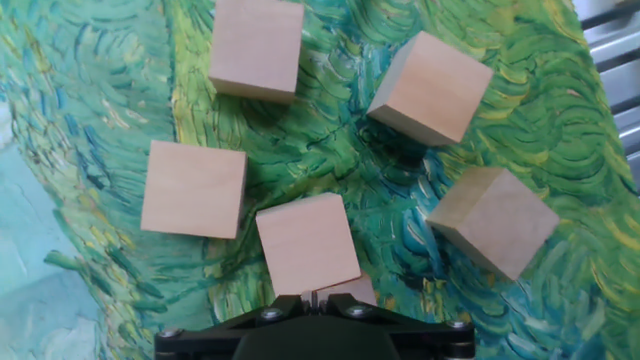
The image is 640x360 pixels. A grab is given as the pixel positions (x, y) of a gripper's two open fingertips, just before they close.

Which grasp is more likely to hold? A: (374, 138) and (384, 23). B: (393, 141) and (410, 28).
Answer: B

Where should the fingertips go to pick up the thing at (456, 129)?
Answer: [[391, 142], [443, 39]]

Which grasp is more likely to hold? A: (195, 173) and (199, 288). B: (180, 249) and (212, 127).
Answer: B

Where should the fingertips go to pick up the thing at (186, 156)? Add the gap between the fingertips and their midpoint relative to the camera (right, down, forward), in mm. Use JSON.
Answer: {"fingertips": [[139, 181], [257, 195]], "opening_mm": 82, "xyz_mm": [-88, 9, 322]}

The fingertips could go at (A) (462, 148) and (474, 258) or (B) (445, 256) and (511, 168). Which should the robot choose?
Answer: B

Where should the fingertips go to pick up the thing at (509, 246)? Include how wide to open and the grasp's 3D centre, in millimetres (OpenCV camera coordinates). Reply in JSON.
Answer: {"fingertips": [[447, 259], [527, 181]], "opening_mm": 88, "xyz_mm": [128, 34, 351]}

